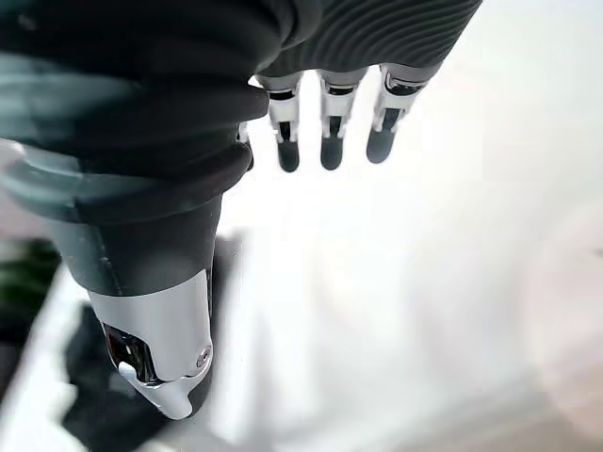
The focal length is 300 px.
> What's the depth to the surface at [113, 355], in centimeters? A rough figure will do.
8 cm
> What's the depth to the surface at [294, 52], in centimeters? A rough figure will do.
9 cm
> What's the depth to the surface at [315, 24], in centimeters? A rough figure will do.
7 cm
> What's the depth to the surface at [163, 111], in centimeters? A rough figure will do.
5 cm
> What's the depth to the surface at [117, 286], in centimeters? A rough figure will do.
6 cm
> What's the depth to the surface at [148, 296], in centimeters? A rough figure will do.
7 cm
